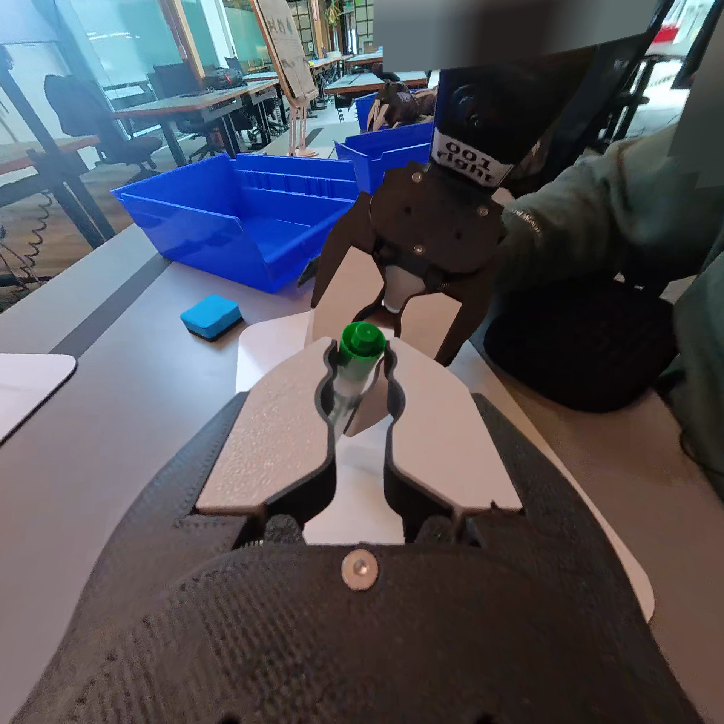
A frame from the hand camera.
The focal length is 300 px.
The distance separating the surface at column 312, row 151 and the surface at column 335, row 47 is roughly 5.914 metres.
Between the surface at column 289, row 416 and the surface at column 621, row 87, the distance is 1.157 metres.
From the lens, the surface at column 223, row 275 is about 0.437 metres away.
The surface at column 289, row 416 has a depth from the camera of 0.085 metres.
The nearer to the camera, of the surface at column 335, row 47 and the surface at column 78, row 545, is the surface at column 78, row 545.
